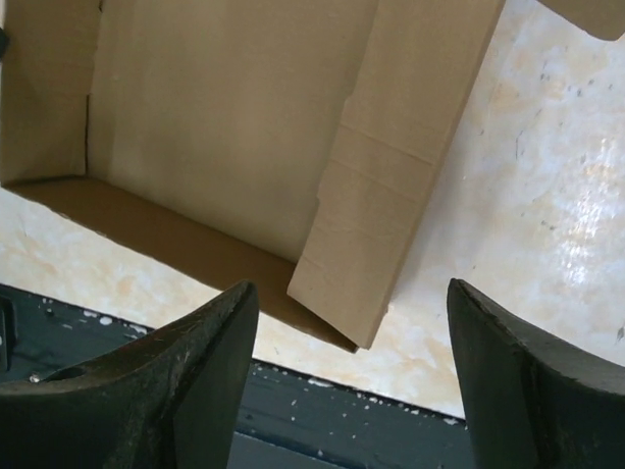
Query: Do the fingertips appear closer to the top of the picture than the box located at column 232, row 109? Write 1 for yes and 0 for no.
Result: 0
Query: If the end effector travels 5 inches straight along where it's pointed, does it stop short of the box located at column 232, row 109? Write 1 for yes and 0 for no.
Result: 1
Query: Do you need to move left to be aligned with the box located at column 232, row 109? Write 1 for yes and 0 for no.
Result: 1
